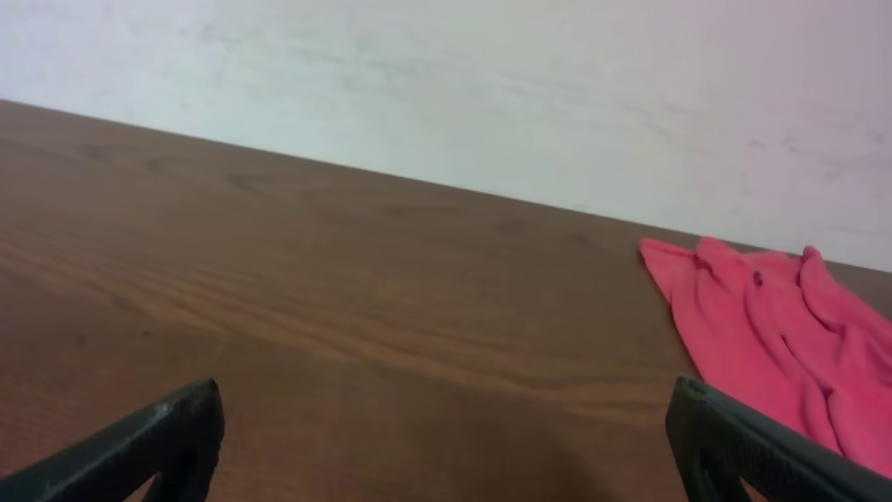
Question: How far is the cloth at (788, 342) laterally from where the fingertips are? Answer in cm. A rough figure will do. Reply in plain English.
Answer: Centering the tool tip on the cloth at (788, 342) calls for a sideways translation of 30 centimetres right.

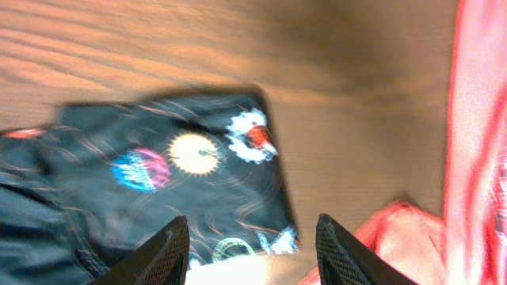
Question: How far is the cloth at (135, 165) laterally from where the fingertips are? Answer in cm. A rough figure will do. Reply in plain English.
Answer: Centering the tool tip on the cloth at (135, 165) calls for a sideways translation of 12 centimetres left.

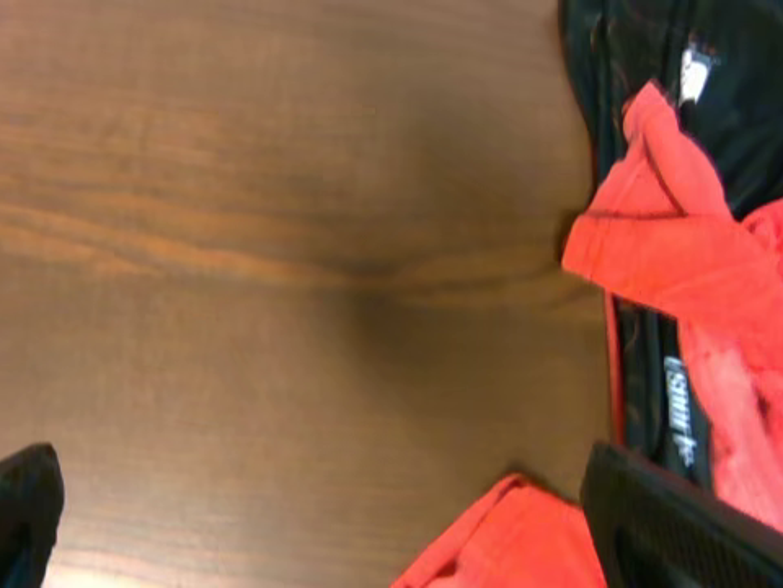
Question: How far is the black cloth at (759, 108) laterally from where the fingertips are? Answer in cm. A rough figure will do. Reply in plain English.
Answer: Centering the tool tip on the black cloth at (759, 108) calls for a sideways translation of 29 centimetres right.

